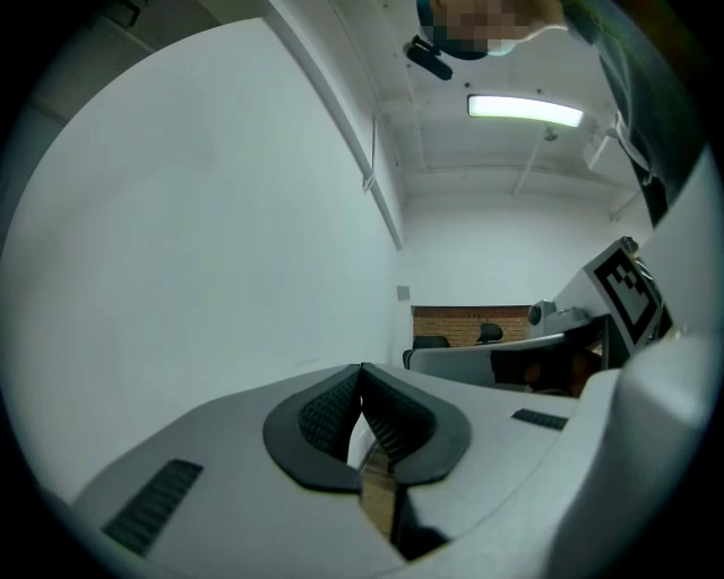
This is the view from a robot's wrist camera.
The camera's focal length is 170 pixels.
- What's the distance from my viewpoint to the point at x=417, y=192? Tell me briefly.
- Roughly 2.35 meters from the viewpoint.
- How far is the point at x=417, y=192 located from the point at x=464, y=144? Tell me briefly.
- Around 0.95 meters, point to point.
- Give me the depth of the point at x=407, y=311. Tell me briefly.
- Depth: 2.09 meters.
